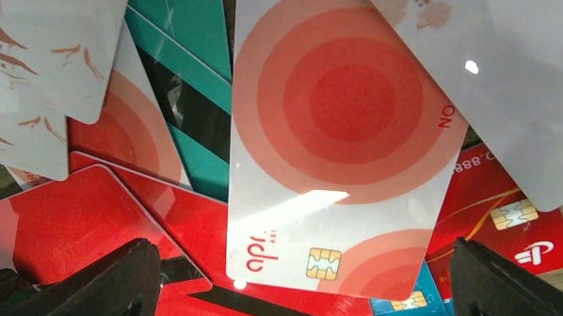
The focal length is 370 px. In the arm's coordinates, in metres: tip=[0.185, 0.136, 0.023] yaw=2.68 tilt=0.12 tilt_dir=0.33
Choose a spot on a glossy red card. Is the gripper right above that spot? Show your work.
Glossy red card: at (486, 210)
Spot straight below the gripper: (308, 235)
Error right in the image ≈ 0.048 m
Error up in the image ≈ 0.008 m
Image right, in the arm's axes = (cos(yaw), sin(yaw)) = (cos(2.68), sin(2.68)) = (-0.895, 0.445)
Image up, in the arm's axes = (-sin(yaw), cos(yaw)) = (-0.445, -0.895)
Move = error right × image right + error up × image up = 0.048 × (-0.895, 0.445) + 0.008 × (-0.445, -0.895) = (-0.047, 0.014) m
New position = tip + move = (0.185, 0.136) + (-0.047, 0.014) = (0.138, 0.150) m
Distance to move = √((-0.047)² + 0.014²) = 0.049 m
Lined up (within 0.02 m)? 0.049 ≥ 0.02, so no
